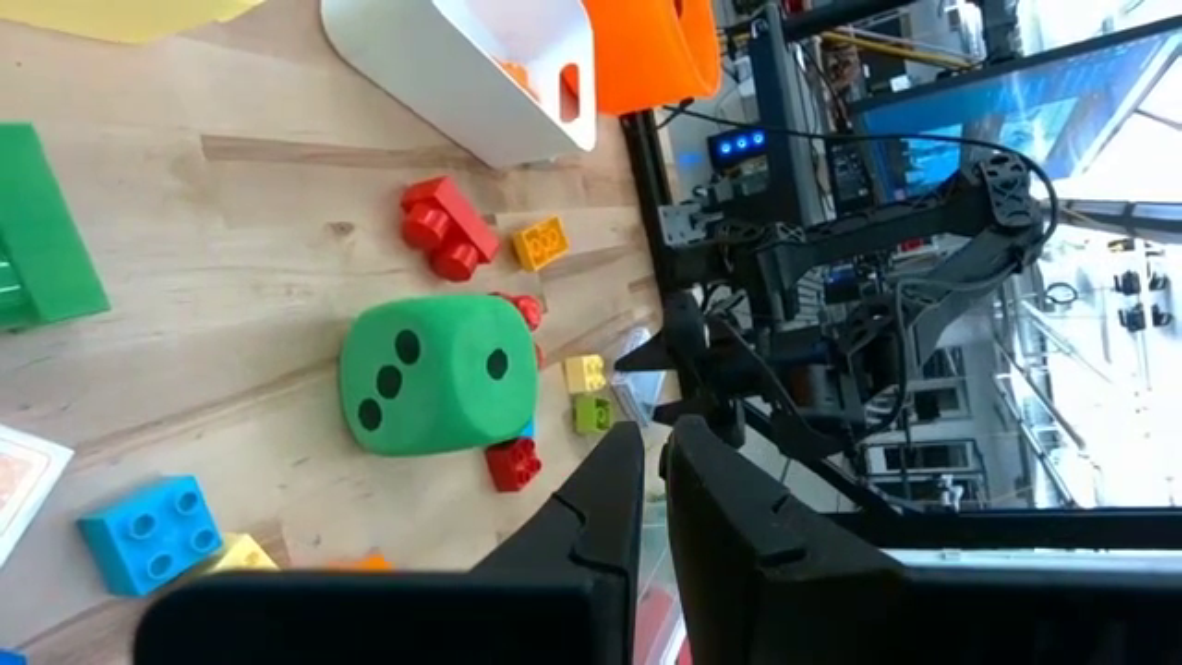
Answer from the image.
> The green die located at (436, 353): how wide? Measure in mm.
104
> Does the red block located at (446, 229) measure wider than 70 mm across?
no
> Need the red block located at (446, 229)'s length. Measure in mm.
64
